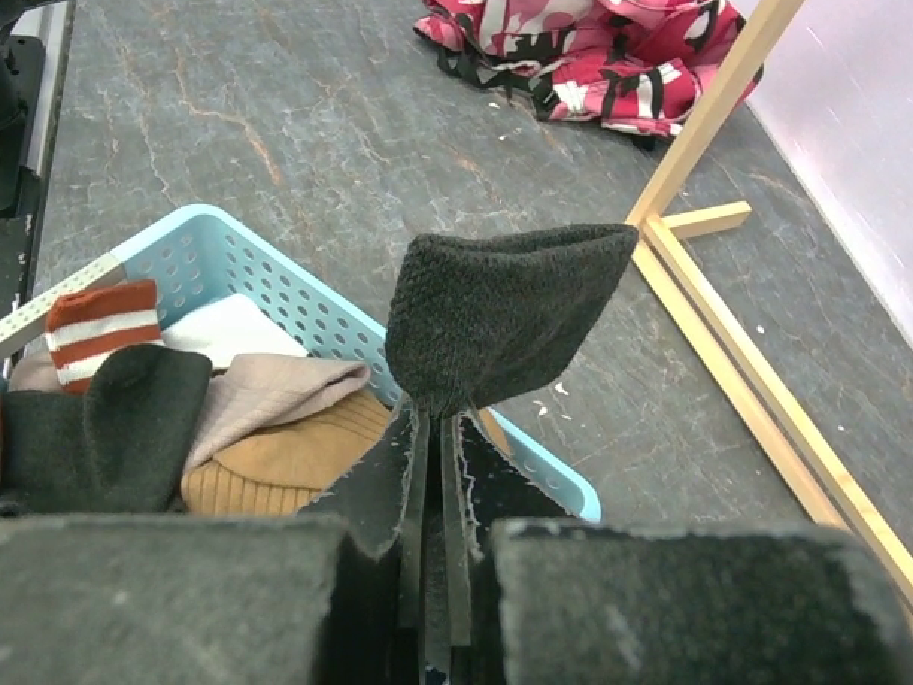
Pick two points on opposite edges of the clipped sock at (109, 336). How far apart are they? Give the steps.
Real size ~ 6.0 cm
Endpoints: (48, 348), (158, 328)
Apparent size = sqrt((158 - 48)**2 + (348 - 328)**2) = 112 px
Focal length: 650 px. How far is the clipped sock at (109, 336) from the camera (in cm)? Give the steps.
Distance = focal length * real size / apparent size = 650 * 6.0 / 112 = 34.8 cm
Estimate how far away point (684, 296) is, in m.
0.52
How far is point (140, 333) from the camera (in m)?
0.37
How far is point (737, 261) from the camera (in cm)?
58.6
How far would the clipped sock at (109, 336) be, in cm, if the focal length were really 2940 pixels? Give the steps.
Distance = focal length * real size / apparent size = 2940 * 6.0 / 112 = 157.5 cm
